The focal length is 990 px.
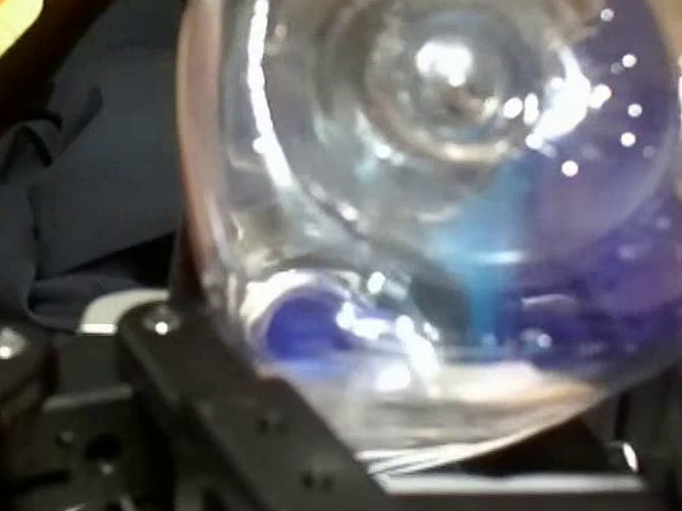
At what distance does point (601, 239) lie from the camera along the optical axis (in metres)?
0.127

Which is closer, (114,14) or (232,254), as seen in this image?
(232,254)

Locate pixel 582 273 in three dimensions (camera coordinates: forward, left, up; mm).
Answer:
(127, -29, -2)

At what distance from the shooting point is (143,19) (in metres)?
0.508

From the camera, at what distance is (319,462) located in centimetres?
9.4

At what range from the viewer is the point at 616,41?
0.421 ft

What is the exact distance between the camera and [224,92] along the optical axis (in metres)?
0.127

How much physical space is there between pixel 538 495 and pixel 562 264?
0.033m

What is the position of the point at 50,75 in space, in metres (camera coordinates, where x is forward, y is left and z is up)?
(0.539, 0.163, 0.101)

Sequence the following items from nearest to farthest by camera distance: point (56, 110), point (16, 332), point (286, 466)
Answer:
point (286, 466)
point (16, 332)
point (56, 110)

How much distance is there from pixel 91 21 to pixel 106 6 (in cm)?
1.2

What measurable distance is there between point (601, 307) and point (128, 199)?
1.287 feet

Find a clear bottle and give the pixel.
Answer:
[467,107]

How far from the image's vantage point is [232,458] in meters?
0.094

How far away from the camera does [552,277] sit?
126 mm

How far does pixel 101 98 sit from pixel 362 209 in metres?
0.384

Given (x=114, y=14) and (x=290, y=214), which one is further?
(x=114, y=14)

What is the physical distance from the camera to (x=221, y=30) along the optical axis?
0.128 m
